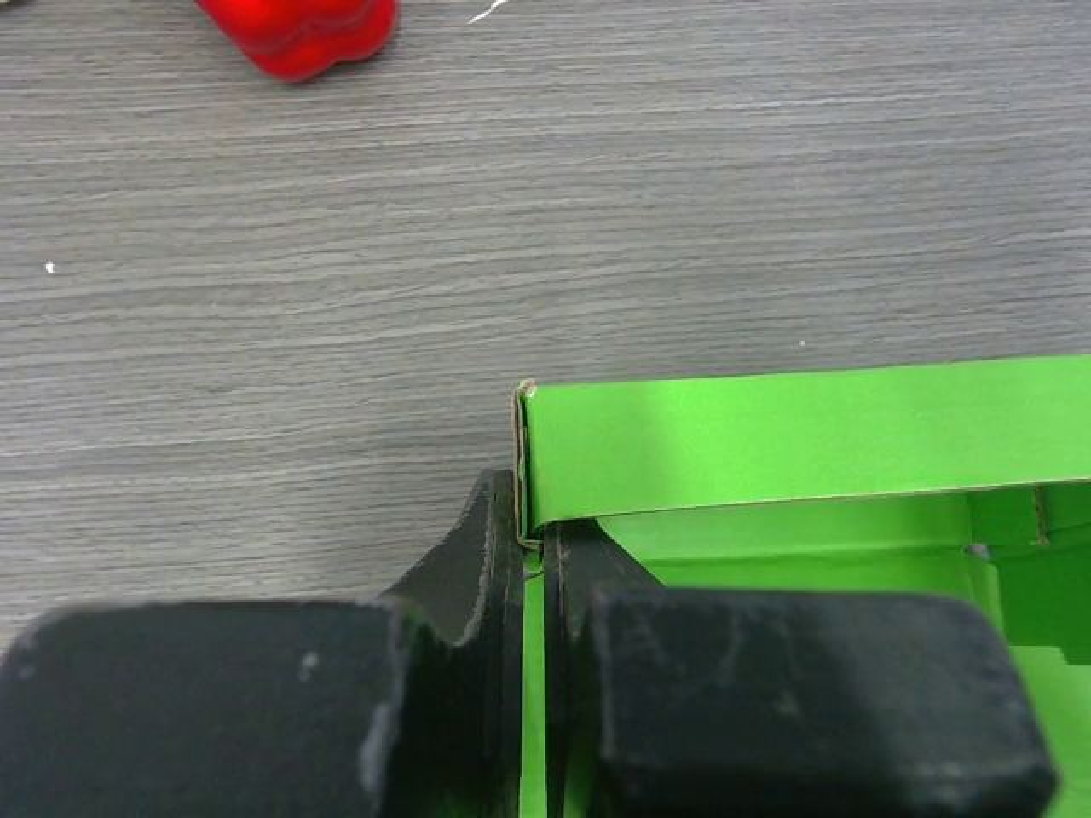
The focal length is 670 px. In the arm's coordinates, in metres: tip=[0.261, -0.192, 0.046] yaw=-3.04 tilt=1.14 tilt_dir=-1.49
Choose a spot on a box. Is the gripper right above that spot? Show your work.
Box: at (938, 478)
Spot straight below the gripper: (532, 494)
Offset right in the picture: about 0.061 m
Offset up in the picture: about -0.004 m
Picture right, in the arm's axes = (cos(yaw), sin(yaw)) = (cos(-3.04), sin(-3.04)) = (-0.995, -0.101)
Picture up, in the arm's axes = (-sin(yaw), cos(yaw)) = (0.101, -0.995)
Move = offset right * picture right + offset up * picture up = 0.061 * (-0.995, -0.101) + (-0.004) * (0.101, -0.995) = (-0.061, -0.002) m
Goal = tip + move = (0.261, -0.192) + (-0.061, -0.002) = (0.200, -0.194) m
Length of the move = sqrt((-0.061)^2 + (-0.002)^2) = 0.061 m
Lined up (within 0.02 m)? 0.061 >= 0.02, so no
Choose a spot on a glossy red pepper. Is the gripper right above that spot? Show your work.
Glossy red pepper: at (294, 38)
Spot straight below the gripper: (532, 494)
Offset right in the picture: about -0.066 m
Offset up in the picture: about 0.126 m
Picture right, in the arm's axes = (cos(yaw), sin(yaw)) = (cos(-3.04), sin(-3.04)) = (-0.995, -0.101)
Picture up, in the arm's axes = (-sin(yaw), cos(yaw)) = (0.101, -0.995)
Move = offset right * picture right + offset up * picture up = -0.066 * (-0.995, -0.101) + 0.126 * (0.101, -0.995) = (0.078, -0.119) m
Goal = tip + move = (0.261, -0.192) + (0.078, -0.119) = (0.339, -0.311) m
Length of the move = sqrt(0.078^2 + (-0.119)^2) = 0.142 m
Lined up (within 0.02 m)? 0.142 >= 0.02, so no
